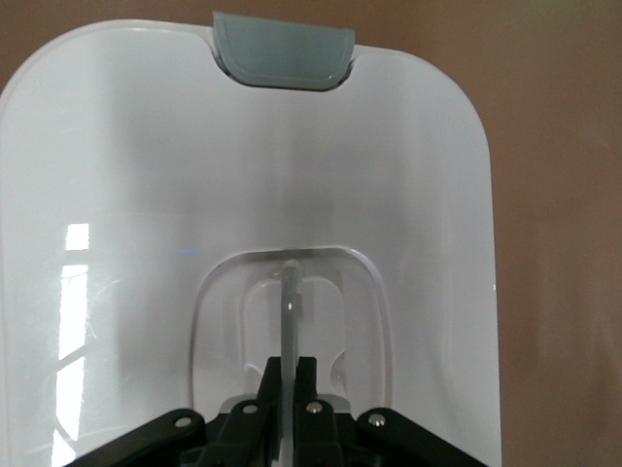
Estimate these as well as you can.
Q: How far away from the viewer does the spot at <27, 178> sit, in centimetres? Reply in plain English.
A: In this image, the depth of the spot at <27, 178> is roughly 16.1 centimetres.
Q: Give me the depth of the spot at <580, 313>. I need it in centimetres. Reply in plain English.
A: The z-distance from the camera to the spot at <580, 313> is 44.7 centimetres.
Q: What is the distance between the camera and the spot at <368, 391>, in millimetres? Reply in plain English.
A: The spot at <368, 391> appears at a camera distance of 208 millimetres.
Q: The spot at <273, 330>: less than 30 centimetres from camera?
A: Yes.
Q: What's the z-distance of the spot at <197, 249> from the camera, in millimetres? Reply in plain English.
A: Measured from the camera, the spot at <197, 249> is 190 millimetres away.
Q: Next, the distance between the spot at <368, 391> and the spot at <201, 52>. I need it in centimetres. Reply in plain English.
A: A straight line from the spot at <368, 391> to the spot at <201, 52> would be 19.5 centimetres long.
